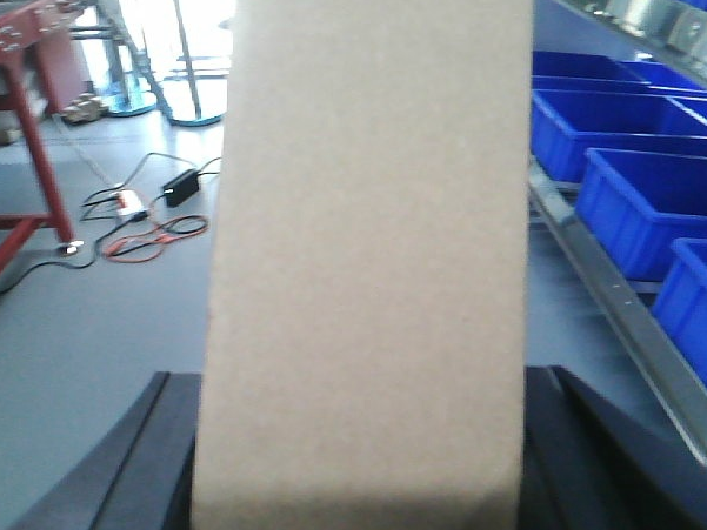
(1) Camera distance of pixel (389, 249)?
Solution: Approximately 8.1 cm.
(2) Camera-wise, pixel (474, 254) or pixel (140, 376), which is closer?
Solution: Pixel (474, 254).
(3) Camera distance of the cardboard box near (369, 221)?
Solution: Approximately 8.1 cm.
